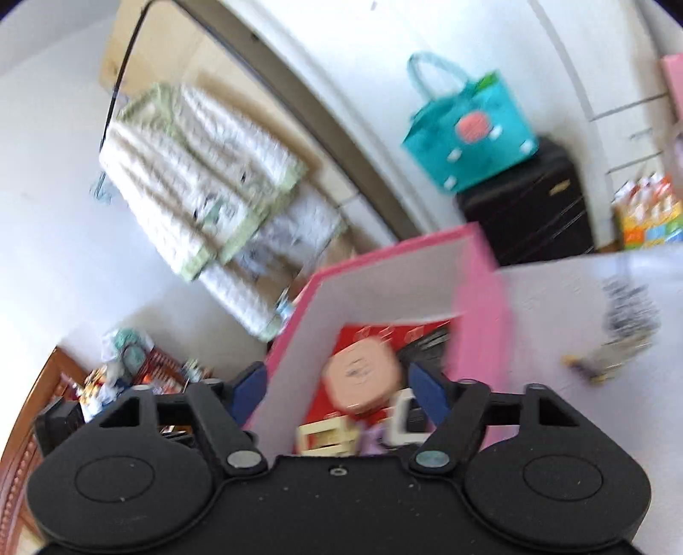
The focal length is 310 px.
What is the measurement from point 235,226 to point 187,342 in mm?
768

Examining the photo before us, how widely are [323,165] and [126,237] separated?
964 mm

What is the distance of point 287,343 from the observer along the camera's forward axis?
1.129 ft

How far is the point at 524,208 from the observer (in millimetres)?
683

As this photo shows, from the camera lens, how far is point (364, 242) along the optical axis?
1391 mm

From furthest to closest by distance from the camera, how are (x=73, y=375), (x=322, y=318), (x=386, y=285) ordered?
(x=73, y=375), (x=322, y=318), (x=386, y=285)

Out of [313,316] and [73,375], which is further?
[73,375]

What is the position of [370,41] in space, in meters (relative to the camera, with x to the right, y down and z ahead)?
(0.091, -0.705, 0.668)

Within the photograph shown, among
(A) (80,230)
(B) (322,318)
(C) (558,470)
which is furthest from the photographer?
(A) (80,230)

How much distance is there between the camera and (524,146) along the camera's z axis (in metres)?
0.613

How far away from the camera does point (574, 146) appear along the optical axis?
680 mm

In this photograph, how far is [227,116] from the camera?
36.54 inches

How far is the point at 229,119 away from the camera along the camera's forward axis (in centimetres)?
93.1

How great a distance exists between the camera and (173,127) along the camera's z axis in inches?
33.39

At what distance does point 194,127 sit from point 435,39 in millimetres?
809

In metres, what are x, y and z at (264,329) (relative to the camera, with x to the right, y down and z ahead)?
(-0.255, 0.116, 1.086)

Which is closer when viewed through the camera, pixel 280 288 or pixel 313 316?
pixel 313 316

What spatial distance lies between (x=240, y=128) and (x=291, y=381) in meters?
0.955

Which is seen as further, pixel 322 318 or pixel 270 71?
pixel 270 71

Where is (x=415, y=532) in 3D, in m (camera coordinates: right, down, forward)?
(0.012, 0.037, 0.039)

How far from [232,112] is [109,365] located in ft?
3.552

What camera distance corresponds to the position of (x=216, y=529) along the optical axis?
0.125 ft

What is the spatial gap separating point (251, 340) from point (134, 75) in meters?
1.536
